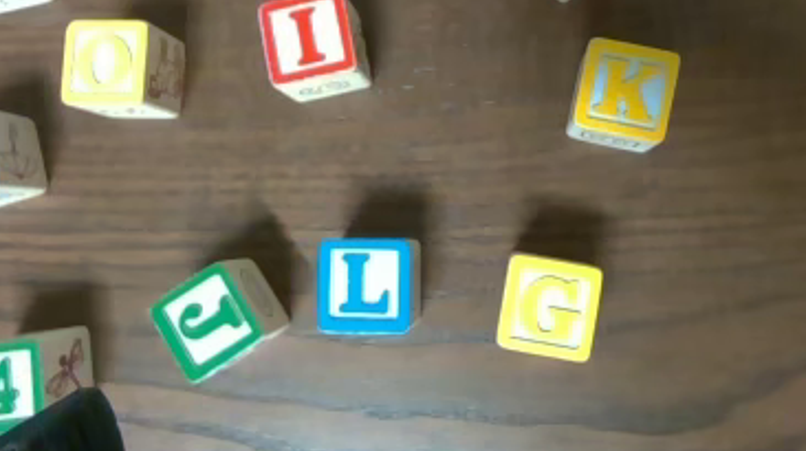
### Turn the photo upside down with a half-turn. Is the yellow cube located at (551, 287) then to the left or right of the yellow-framed cube located at (122, 73)?
left

### If each half of the frame held a separate inventory, which half's inventory, right or left, would contain the yellow cube located at (551, 287)?
right

### Seen from the camera, does reaching the yellow-framed cube located at (122, 73) from its right put the hand between the red-faced cube located at (313, 40) and the yellow-framed cube located at (122, 73)?
yes

### With pixel rows counted downward from the top edge, which has the smaller row number, the yellow-framed cube located at (122, 73) or the yellow cube located at (551, 287)?
the yellow-framed cube

### Seen from the wrist camera, should the robot steer its gripper right or left to approach the red-faced cube located at (313, 40)?
left

